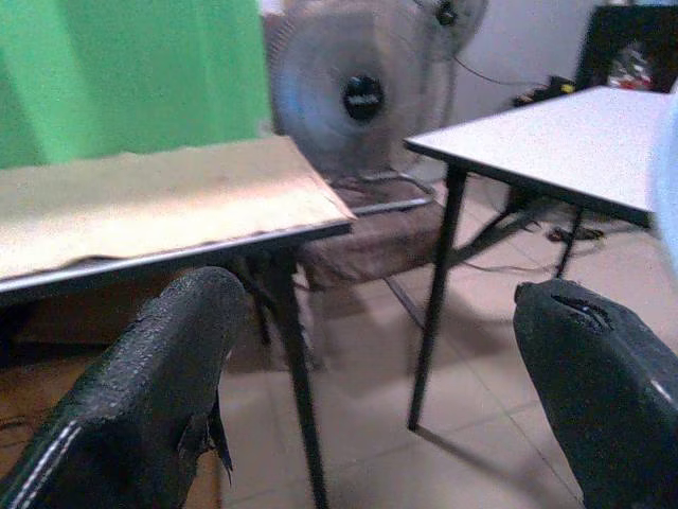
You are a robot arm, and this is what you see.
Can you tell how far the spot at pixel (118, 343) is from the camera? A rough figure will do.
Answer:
roughly 0.07 m
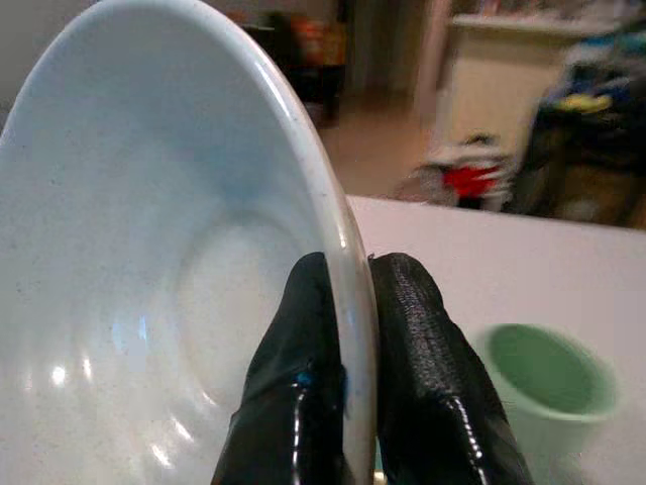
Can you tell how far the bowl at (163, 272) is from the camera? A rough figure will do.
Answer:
roughly 0.14 m
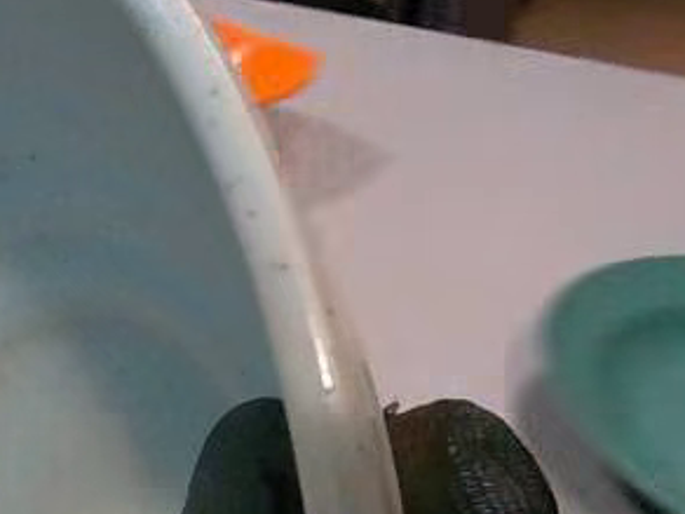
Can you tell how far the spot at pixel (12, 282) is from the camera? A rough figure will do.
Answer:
roughly 0.13 m
